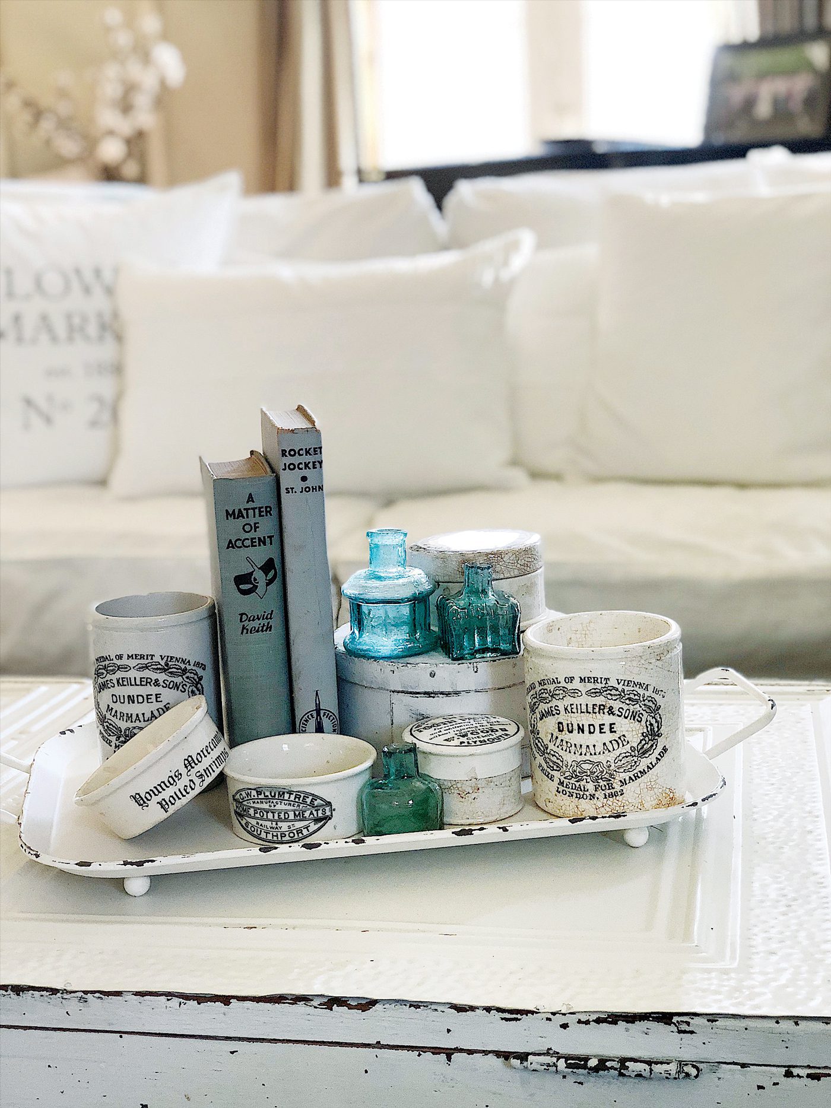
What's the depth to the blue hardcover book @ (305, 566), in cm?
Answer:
Seen from the camera, the blue hardcover book @ (305, 566) lies at a depth of 103.1 centimetres.
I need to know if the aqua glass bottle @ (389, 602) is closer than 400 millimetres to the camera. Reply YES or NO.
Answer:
NO
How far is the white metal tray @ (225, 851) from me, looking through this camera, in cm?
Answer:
Seen from the camera, the white metal tray @ (225, 851) lies at a depth of 95.5 centimetres.
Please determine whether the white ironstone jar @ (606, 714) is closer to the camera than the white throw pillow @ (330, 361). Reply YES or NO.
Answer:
YES
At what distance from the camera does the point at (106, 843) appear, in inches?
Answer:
The distance between the lens and the point at (106, 843) is 39.3 inches.
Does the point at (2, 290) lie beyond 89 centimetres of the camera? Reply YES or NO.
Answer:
YES
